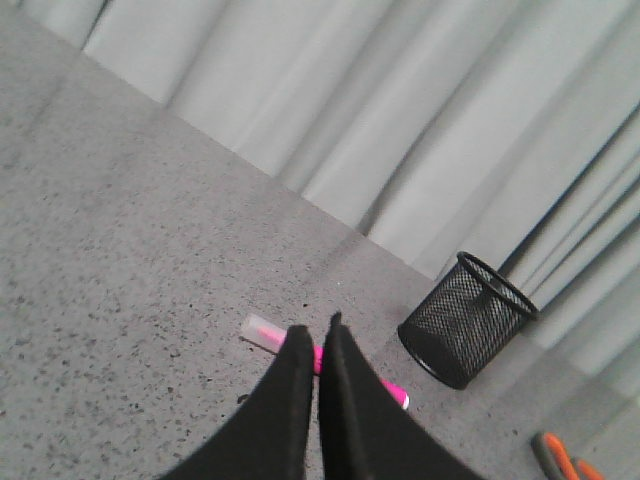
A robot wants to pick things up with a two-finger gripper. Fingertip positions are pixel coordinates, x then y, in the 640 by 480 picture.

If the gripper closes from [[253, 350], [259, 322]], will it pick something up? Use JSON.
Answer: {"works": true}

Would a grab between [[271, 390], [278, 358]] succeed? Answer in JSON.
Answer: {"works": false, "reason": "misses"}

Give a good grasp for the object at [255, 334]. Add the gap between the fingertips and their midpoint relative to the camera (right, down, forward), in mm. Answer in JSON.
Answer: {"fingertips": [[209, 308], [301, 362]], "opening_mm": 69, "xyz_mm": [-41, 73, 312]}

